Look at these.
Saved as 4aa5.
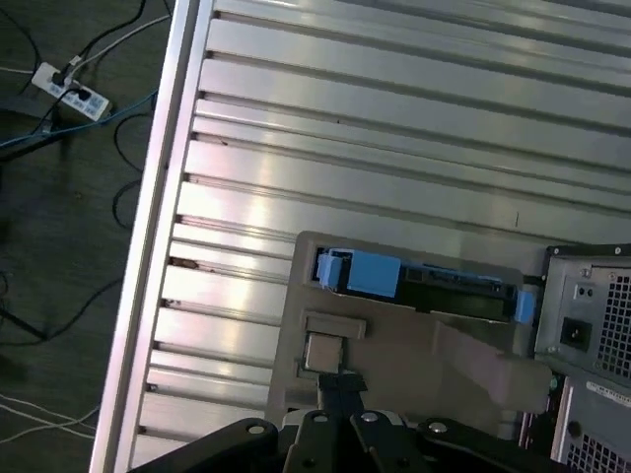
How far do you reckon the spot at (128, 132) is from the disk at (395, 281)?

about 48.4 inches

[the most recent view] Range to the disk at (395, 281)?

about 8.3 inches

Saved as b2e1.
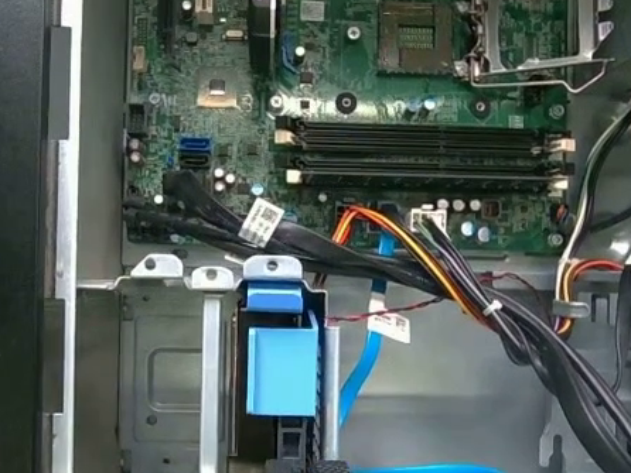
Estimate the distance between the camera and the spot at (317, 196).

about 12.1 inches

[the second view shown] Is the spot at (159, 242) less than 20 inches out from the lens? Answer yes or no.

yes

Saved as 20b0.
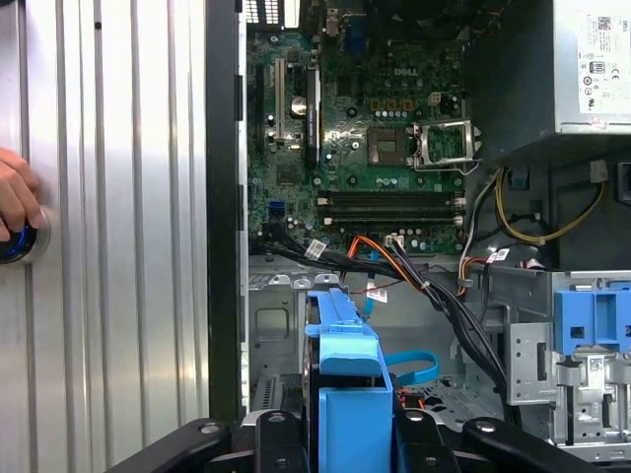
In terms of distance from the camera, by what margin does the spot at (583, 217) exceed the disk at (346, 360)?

about 10.3 inches

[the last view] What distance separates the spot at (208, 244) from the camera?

about 10.3 inches

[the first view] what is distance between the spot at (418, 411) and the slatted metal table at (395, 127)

about 10.6 inches

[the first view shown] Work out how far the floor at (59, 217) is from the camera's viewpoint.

about 46.9 inches

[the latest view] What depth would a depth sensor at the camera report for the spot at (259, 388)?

about 15.5 inches

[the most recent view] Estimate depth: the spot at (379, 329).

about 17.1 inches

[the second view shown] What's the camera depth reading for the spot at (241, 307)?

about 6.6 inches

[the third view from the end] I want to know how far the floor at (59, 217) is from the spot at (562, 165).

about 51.4 inches

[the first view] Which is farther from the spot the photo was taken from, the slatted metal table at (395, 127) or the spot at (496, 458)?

the slatted metal table at (395, 127)

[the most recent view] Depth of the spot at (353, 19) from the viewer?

about 15.5 inches

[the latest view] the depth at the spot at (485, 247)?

about 17.4 inches

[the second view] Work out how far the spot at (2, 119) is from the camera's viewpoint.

about 5.7 inches

